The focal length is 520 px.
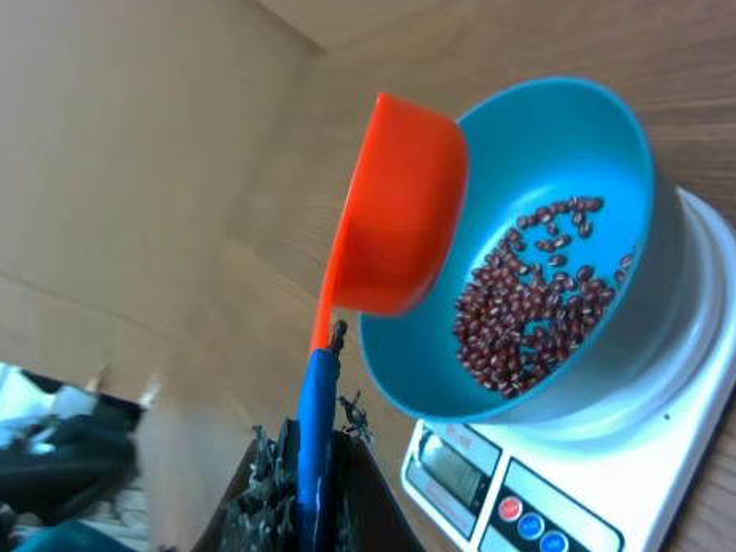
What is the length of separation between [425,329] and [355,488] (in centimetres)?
24.3

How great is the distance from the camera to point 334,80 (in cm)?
81.2

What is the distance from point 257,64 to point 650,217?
86.0cm

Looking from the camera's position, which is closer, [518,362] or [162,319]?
[518,362]

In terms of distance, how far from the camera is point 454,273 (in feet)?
1.083

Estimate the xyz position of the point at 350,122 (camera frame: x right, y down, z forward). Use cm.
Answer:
(-2.5, -20.7, 69.6)

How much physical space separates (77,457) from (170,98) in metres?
0.725

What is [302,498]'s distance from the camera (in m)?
0.075

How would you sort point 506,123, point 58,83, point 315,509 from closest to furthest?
1. point 315,509
2. point 506,123
3. point 58,83

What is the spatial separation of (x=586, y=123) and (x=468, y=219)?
9.3 centimetres

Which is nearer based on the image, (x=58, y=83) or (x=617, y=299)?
(x=617, y=299)

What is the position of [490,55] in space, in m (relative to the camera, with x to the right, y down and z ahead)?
(0.113, -0.206, 0.492)

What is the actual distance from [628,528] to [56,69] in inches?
36.71

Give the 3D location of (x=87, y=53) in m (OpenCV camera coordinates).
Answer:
(-0.450, -0.358, 0.791)

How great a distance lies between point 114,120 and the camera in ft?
2.754

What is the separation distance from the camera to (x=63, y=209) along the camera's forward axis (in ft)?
2.807

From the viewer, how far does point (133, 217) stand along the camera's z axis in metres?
0.901

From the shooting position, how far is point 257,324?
681mm

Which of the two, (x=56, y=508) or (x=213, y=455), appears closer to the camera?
(x=56, y=508)

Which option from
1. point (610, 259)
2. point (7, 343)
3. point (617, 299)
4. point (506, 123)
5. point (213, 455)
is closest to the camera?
point (617, 299)

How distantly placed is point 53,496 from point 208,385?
0.449m

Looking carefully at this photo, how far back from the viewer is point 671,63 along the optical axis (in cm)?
32.9

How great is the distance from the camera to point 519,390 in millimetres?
265
